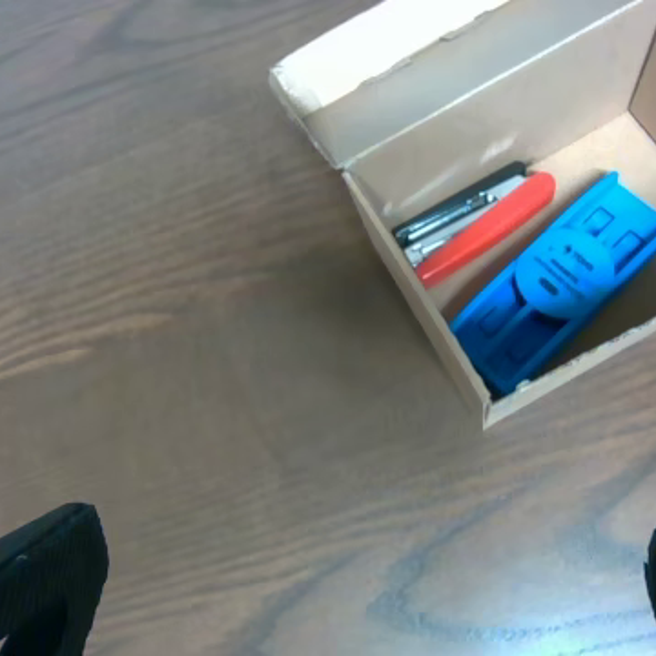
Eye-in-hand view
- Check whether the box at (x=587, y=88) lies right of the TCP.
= Yep
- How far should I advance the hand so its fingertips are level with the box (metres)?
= 0.295
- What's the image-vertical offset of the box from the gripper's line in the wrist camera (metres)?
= 0.047 up
